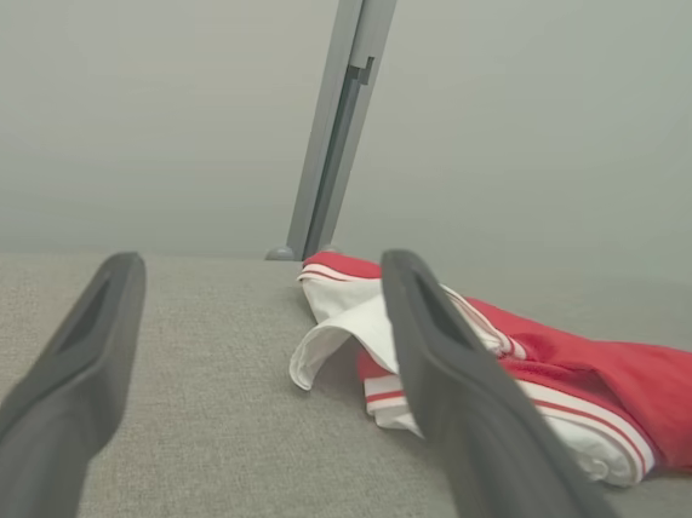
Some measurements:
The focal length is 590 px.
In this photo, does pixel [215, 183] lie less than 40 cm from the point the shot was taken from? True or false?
false

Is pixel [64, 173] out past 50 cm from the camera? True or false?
true

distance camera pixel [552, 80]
around 83.6 cm

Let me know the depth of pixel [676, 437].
around 31.9 cm

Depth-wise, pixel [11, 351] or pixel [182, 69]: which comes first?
pixel [11, 351]

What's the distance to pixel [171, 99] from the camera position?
around 64.5 cm

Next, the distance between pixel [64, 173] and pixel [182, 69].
around 17.7 cm

